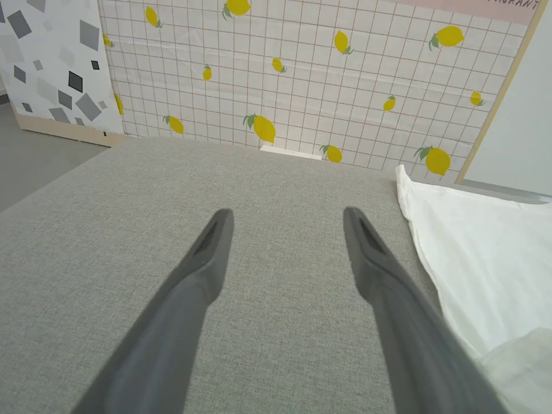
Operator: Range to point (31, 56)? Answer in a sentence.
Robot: Along the camera's viewing axis, point (31, 56) is 1013 millimetres out.
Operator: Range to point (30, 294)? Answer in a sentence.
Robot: Along the camera's viewing axis, point (30, 294) is 231 millimetres out.
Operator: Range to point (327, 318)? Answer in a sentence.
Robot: Along the camera's viewing axis, point (327, 318) is 236 millimetres out.
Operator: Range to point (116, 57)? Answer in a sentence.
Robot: Along the camera's viewing axis, point (116, 57) is 958 millimetres out.
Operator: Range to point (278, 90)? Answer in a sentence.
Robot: Along the camera's viewing axis, point (278, 90) is 904 millimetres out.
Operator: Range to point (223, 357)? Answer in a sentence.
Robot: Along the camera's viewing axis, point (223, 357) is 207 millimetres out.
